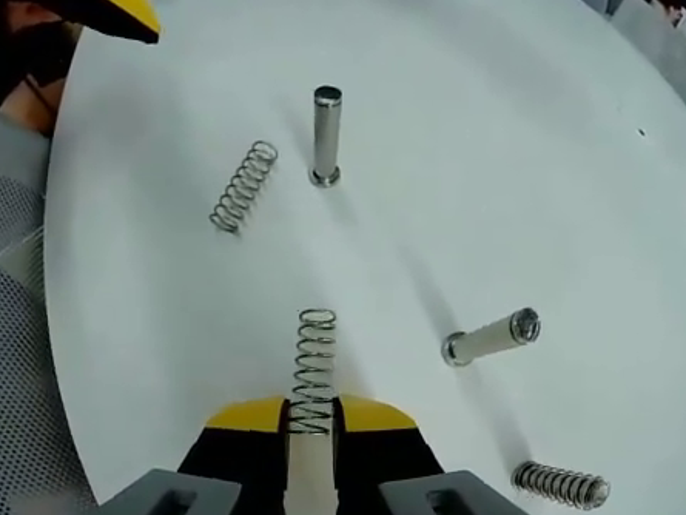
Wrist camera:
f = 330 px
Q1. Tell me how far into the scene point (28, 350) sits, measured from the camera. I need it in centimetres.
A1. 12.3 centimetres, roughly.

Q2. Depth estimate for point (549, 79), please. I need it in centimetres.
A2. Point (549, 79) sits about 26.1 centimetres away.

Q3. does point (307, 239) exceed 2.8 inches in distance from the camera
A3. Yes

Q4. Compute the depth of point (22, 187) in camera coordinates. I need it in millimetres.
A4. Somewhere near 151 millimetres.

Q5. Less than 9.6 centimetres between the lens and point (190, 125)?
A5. No

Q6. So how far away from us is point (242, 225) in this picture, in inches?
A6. That's 6.3 inches.

